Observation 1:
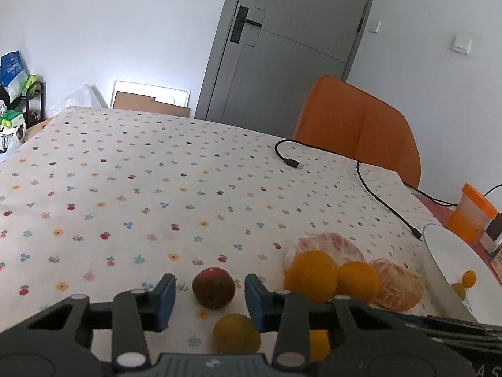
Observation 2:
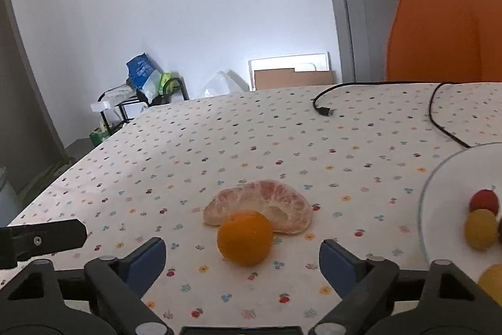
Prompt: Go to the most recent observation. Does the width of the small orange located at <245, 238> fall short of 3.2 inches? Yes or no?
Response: Yes.

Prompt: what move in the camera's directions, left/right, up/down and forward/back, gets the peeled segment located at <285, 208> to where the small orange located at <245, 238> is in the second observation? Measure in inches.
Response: Left: 1.2 inches, then down: 0.6 inches, then back: 1.3 inches.

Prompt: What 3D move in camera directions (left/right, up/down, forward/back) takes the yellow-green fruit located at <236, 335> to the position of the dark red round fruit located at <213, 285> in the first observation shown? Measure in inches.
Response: Left: 0.5 inches, then up: 0.8 inches, then forward: 1.0 inches.

